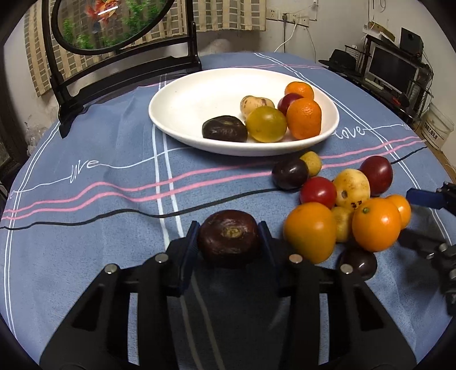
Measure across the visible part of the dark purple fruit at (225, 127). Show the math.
Real size: about 4.3 cm
Edges: (202, 125), (247, 130)
Apparent size = sqrt((247 - 202)^2 + (130 - 125)^2) = 45 px
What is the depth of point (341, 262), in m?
0.10
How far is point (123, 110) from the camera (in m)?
0.26
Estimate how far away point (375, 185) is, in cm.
12.5
